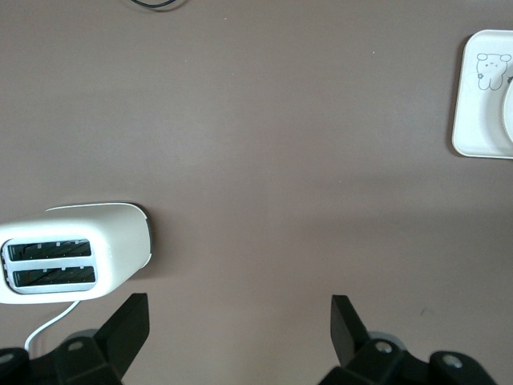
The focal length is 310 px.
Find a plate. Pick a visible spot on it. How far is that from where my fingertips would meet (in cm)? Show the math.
Where the fingertips would meet: pixel (239, 313), depth ≈ 16.4 cm
Plate: pixel (482, 119), depth ≈ 56.8 cm
Ahead = object depth − fingertip depth = 56.8 − 16.4 = 40.4 cm
Right of the fingertips ≈ 42.2 cm
Down from the fingertips ≈ -20.2 cm
Total distance = √(ahead² + right² + down²) = √(40.4² + 42.2² + (-20.2)²) = 61.8 cm
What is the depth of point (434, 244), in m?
0.604
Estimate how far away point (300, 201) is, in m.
0.602
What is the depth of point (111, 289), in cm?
48.1
